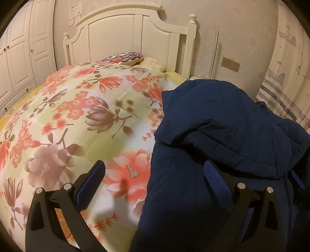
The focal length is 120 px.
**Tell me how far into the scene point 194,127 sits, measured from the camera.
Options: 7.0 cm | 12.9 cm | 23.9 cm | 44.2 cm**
12.9 cm

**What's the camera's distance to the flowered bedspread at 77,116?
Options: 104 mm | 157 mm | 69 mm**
157 mm

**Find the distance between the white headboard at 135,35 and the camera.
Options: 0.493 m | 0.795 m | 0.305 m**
0.795 m

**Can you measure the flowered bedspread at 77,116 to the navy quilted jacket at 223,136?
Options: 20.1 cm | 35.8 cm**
20.1 cm

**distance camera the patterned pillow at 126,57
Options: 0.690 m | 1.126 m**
0.690 m

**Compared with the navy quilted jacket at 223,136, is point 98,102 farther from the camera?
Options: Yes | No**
Yes

